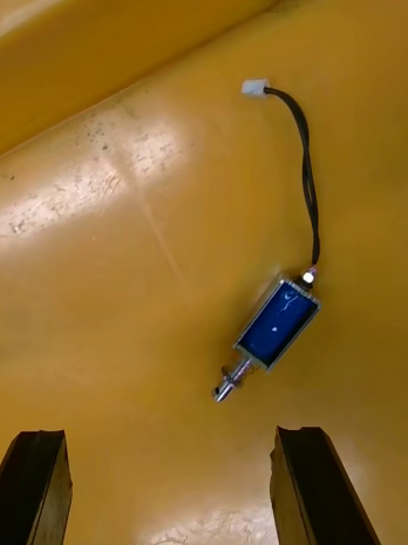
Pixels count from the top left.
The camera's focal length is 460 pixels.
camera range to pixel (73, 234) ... 17.1 centimetres
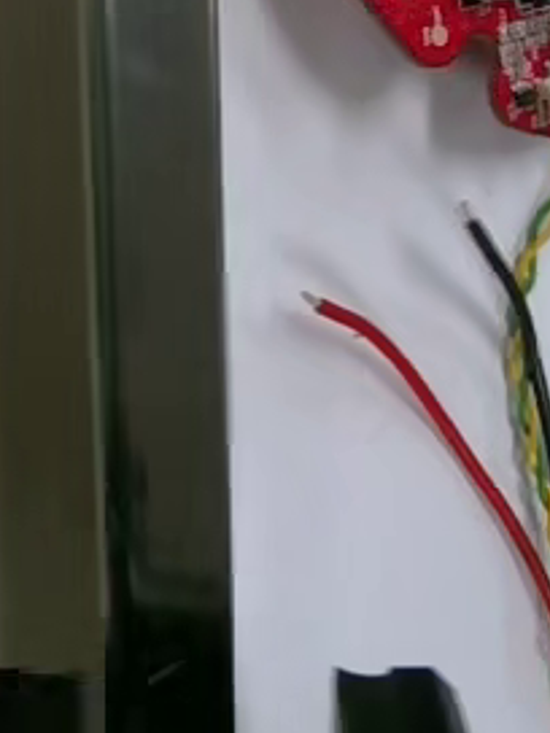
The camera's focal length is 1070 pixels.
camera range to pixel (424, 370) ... 14.8 centimetres
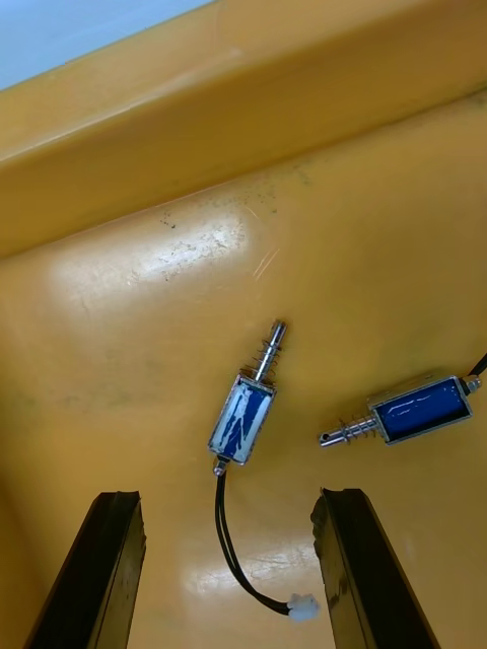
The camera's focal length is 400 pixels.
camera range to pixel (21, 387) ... 16.8 centimetres
